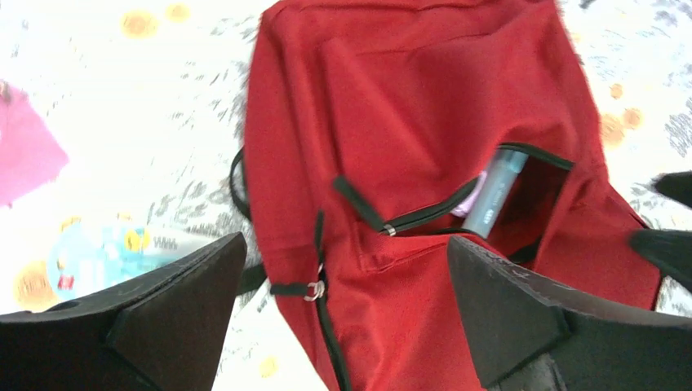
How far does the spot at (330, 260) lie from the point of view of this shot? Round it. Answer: around 26 centimetres
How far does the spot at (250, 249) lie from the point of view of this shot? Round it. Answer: around 33 centimetres
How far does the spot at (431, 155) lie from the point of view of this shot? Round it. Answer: around 25 centimetres
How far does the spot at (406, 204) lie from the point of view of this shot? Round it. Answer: around 24 centimetres
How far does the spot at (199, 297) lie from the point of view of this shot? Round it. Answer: around 11 centimetres
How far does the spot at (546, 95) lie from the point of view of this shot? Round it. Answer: around 26 centimetres
